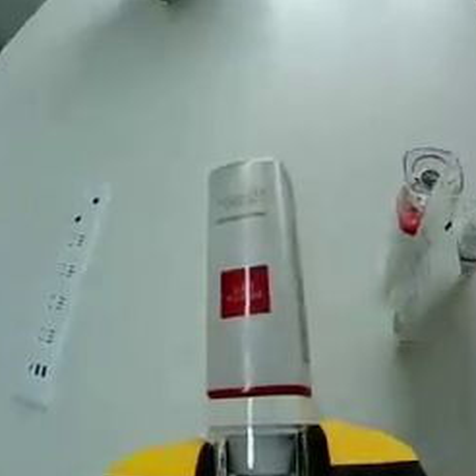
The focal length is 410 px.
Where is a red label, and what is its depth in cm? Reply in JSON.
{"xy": [246, 283], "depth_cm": 11.9}
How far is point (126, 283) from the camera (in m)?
0.440
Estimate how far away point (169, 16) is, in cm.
74.3
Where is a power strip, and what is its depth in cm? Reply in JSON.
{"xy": [43, 349], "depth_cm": 42.3}
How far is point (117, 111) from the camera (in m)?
0.606
